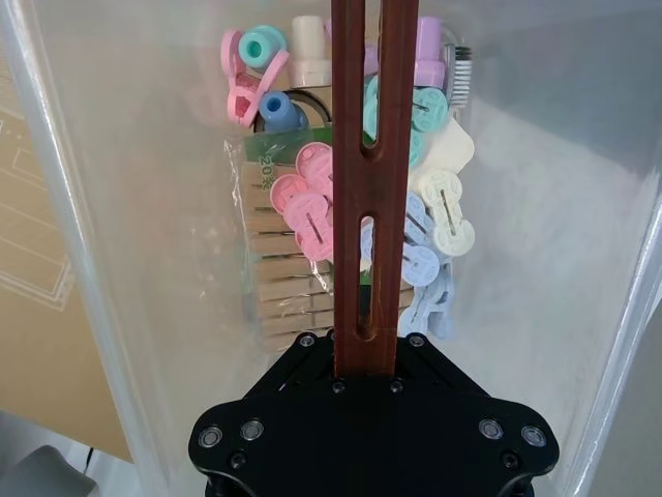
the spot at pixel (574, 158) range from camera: 35.5 cm
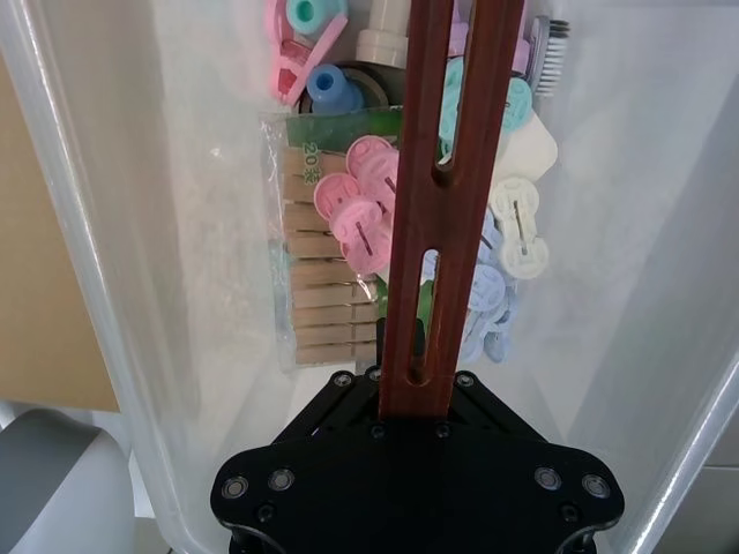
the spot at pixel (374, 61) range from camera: 20.4 cm
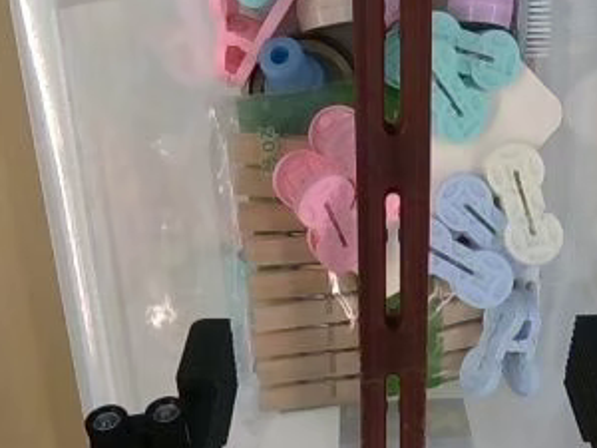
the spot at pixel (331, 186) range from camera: 30.7 cm
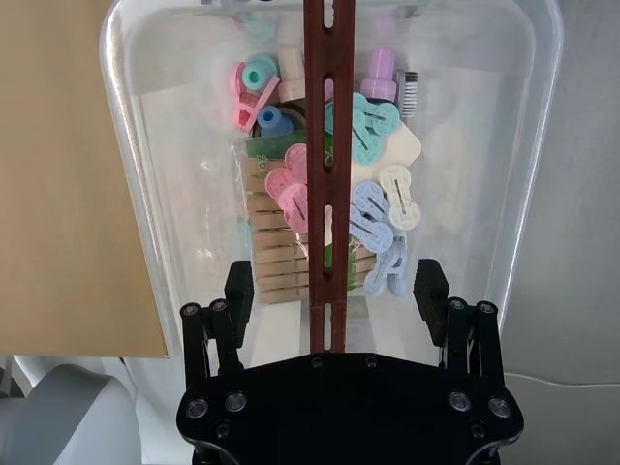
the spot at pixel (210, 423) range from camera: 10.4 cm
